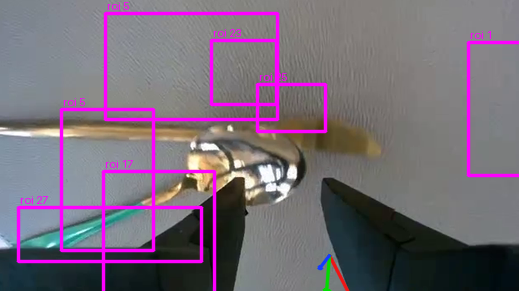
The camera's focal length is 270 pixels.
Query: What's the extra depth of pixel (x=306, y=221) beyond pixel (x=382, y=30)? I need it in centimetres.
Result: My estimate is 3.3 centimetres.
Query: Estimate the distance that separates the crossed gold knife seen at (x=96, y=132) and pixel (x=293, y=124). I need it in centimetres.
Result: About 10.9 centimetres apart.
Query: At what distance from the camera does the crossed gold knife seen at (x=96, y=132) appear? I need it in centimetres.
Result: I'd say 15.1 centimetres.
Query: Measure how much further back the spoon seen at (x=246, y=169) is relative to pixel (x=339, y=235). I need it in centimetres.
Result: Looks like 4.4 centimetres.
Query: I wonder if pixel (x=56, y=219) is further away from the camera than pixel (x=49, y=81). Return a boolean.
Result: True
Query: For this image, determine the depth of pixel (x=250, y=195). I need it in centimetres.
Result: That's 13.5 centimetres.
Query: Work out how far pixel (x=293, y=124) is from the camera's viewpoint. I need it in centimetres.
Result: It's 13.3 centimetres away.
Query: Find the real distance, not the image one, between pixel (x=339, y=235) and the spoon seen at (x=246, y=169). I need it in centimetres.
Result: It comes to 5.8 centimetres.
